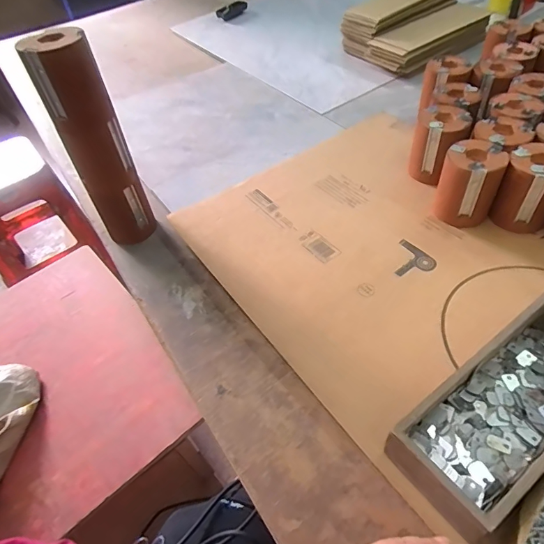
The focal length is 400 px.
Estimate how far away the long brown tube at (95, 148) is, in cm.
57.3
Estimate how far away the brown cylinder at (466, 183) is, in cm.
59.1
